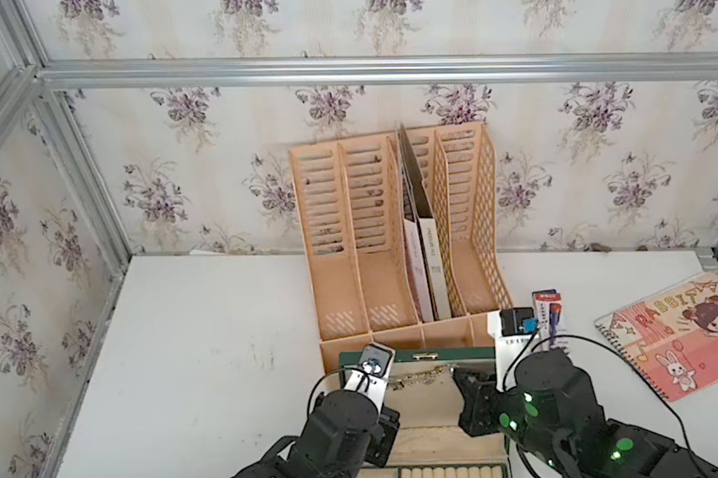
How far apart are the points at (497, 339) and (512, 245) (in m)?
0.586
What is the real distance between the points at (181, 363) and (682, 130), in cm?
94.2
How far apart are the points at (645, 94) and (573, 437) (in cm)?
69.4
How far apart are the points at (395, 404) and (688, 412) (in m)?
0.494
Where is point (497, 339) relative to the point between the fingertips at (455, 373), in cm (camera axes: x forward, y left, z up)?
-9.0, -4.0, 4.6
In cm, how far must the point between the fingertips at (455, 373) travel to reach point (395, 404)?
11.7
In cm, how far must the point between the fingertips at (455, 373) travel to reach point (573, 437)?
22.7
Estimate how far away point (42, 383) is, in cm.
101.4
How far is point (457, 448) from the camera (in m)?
0.910
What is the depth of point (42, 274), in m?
1.020
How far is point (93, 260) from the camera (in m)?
1.174
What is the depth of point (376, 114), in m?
1.066
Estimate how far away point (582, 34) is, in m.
0.965
